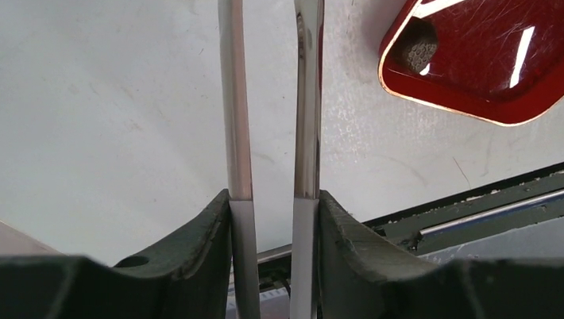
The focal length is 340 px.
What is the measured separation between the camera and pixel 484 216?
440mm

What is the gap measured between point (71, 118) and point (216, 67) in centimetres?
11.1

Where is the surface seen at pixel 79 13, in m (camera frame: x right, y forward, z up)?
(-0.113, 0.186, 0.081)

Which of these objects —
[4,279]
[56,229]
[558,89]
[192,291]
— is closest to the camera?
[4,279]

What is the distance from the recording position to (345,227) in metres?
0.101

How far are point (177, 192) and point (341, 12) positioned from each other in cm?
21.0

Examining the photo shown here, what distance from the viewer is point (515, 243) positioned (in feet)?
1.687

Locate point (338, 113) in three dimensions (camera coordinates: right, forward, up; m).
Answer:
(0.044, 0.271, 0.037)

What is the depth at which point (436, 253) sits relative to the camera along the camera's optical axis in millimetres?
498

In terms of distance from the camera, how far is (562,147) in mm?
355

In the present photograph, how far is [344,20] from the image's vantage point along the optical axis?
8.38 inches

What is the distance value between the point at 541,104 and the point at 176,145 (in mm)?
299

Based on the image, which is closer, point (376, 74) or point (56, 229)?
point (376, 74)

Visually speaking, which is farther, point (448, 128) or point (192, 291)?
point (448, 128)

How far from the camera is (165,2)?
18.9 centimetres

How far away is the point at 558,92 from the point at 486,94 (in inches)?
2.04

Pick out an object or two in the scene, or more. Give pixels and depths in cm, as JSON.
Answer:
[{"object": "tray", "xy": [498, 66], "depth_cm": 25.7}]

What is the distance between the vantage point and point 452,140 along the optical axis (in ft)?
1.044
